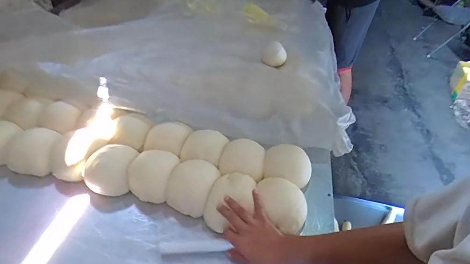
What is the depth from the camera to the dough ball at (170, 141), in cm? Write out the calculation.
Edges: (148, 132), (191, 132)
Physical size parallel to the image plane ≈ 10.3 cm
Size in pixels = 191 - 148 = 43 px
Focal length ≈ 300 px
Depth = focal length · physical size / size in pixels = 300 · 10.3 / 43 = 71.9 cm
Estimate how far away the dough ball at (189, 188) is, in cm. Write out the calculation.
Edges: (203, 160), (180, 212)
Physical size parallel to the image plane ≈ 12.3 cm
Size in pixels = √((203 - 180)² + (212 - 160)²) = 57 px
Depth = focal length · physical size / size in pixels = 300 · 12.3 / 57 = 64.7 cm
